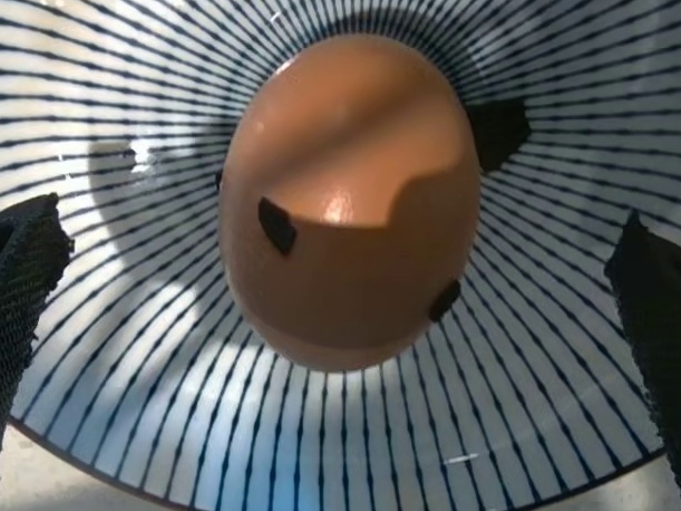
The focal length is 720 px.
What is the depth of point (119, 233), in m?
0.16
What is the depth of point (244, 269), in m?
0.12
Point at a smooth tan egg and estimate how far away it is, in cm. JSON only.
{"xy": [348, 217], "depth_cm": 10.8}
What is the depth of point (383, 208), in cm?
10.8
